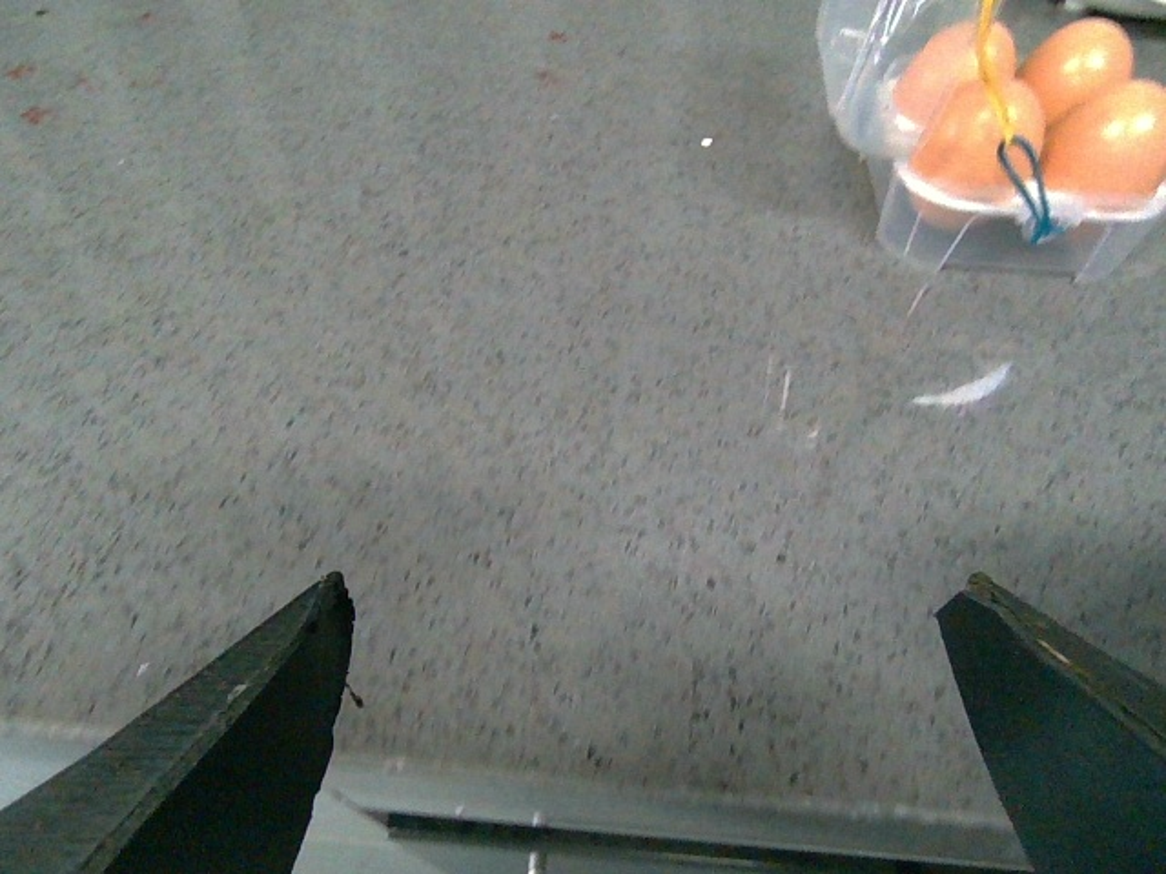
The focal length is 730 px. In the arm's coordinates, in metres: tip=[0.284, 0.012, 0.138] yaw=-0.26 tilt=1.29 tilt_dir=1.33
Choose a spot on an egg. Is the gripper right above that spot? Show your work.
Egg: at (1103, 155)
Spot straight below the gripper: (631, 819)
Offset right in the picture ≈ 0.165 m
Offset up in the picture ≈ 0.187 m
Picture right, in the arm's axes = (cos(yaw), sin(yaw)) = (cos(-0.26), sin(-0.26)) = (0.966, -0.257)
Picture up, in the arm's axes = (-sin(yaw), cos(yaw)) = (0.257, 0.966)
Move = offset right × picture right + offset up × picture up = 0.165 × (0.966, -0.257) + 0.187 × (0.257, 0.966) = (0.207, 0.138) m
Target = tip + move = (0.284, 0.012) + (0.207, 0.138) = (0.491, 0.150) m
Length of the move = √(0.207² + 0.138²) = 0.249 m
Lined up (within 0.02 m)? 0.249 ≥ 0.02, so no
